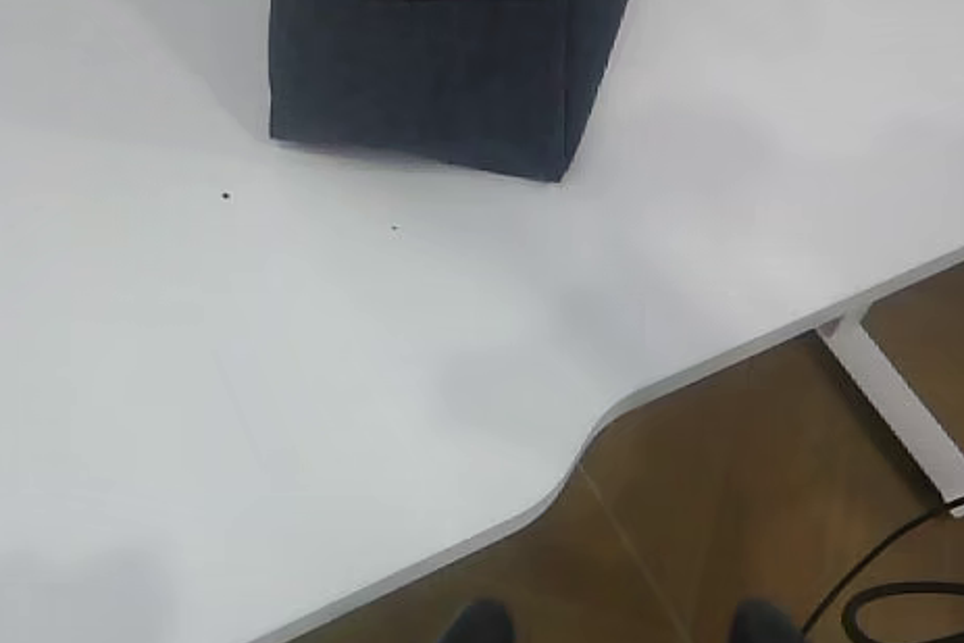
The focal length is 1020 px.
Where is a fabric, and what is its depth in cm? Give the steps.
Position in the image: (459, 53)
Edges: (269, 60), (606, 60)
Size in the image = 606 − 269 = 337 px
Real size ≈ 12.1 cm
Depth = focal length × real size / size in the image = 1020 × 12.1 / 337 = 36.6 cm
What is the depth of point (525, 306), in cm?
40.9
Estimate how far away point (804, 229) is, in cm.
45.3
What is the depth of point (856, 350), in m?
1.191
